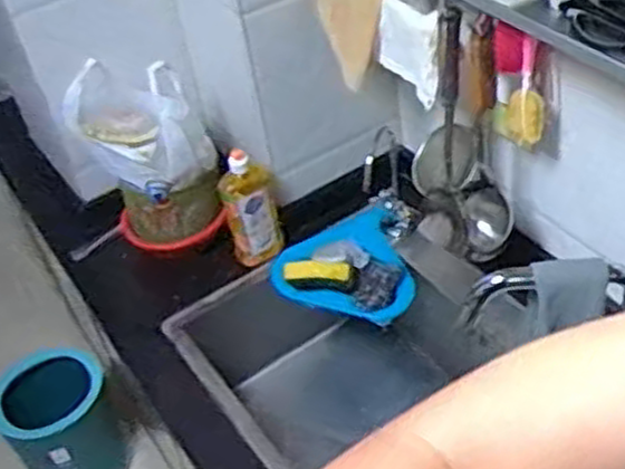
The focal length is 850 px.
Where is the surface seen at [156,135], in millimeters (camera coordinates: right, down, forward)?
(-228, -147, 1277)

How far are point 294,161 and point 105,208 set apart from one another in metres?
0.343

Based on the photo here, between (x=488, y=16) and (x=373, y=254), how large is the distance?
47.2 centimetres

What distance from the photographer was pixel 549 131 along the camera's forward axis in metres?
1.112

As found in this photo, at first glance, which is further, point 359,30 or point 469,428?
point 359,30

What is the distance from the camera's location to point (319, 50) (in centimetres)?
130.7

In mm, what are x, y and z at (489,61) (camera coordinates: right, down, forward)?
(214, -209, 1006)

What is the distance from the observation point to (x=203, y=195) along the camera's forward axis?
1.357m

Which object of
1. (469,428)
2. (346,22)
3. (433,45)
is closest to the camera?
(469,428)

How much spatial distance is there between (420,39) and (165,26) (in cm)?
54.1

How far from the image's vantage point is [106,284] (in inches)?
58.46

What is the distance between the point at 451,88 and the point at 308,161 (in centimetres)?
41.4

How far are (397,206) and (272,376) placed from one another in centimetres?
36.6

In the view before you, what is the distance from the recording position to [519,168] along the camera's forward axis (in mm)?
1210

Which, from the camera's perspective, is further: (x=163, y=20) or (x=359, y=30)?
(x=163, y=20)

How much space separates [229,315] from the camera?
140.0 centimetres

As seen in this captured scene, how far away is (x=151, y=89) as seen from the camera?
1.269 m

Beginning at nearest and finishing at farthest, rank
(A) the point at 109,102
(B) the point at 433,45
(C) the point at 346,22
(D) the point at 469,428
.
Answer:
(D) the point at 469,428
(B) the point at 433,45
(C) the point at 346,22
(A) the point at 109,102

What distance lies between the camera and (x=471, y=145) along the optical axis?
1.138 meters

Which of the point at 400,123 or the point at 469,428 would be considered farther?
the point at 400,123

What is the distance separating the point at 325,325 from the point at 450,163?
454mm

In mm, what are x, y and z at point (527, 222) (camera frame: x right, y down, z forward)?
(319, -17, 1241)

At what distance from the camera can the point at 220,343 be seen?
4.661 feet
